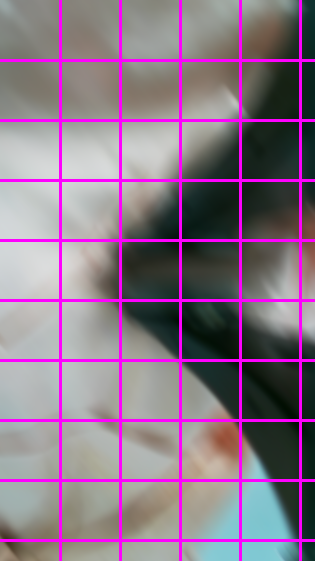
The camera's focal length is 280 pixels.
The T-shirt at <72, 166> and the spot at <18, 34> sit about 4.5 centimeters from each other.
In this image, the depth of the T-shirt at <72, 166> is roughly 10.6 centimeters.
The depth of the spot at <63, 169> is 10.6 centimeters.
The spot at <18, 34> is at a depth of 9.1 centimeters.
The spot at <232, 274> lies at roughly 12.6 centimeters from the camera.
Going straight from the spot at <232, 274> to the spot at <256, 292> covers 1.4 centimeters.
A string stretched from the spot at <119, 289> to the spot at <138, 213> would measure 3.4 centimeters.
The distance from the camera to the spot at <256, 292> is 12.7 centimeters.
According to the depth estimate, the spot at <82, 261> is 11.7 centimeters from the camera.
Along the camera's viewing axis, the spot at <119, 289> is 12.3 centimeters out.
